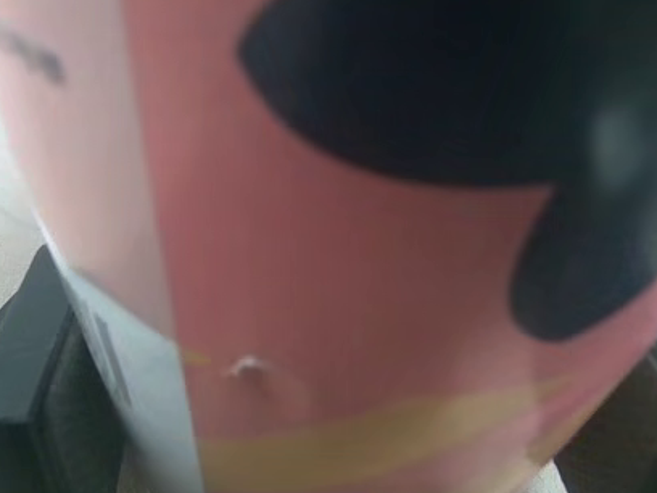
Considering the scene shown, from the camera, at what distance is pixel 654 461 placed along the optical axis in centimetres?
6.6

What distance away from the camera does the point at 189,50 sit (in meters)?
0.04

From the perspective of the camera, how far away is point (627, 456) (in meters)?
0.07

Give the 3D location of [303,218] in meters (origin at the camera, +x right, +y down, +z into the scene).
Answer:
(-0.002, -0.002, 0.045)

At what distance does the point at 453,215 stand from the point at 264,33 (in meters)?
0.02

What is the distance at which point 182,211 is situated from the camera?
0.05m

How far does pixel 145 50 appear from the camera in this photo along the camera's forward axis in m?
0.04

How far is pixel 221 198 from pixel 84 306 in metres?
0.02

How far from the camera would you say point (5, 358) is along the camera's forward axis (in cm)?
5.9

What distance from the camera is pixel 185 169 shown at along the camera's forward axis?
0.143 feet

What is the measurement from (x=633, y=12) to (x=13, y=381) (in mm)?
58

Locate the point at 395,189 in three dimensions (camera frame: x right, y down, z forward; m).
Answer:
(0.004, -0.004, 0.044)

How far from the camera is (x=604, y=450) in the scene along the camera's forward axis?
71 millimetres

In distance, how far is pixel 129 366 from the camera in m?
0.06

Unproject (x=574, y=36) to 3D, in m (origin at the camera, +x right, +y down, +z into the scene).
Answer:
(0.015, -0.013, 0.039)

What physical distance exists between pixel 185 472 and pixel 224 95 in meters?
0.04
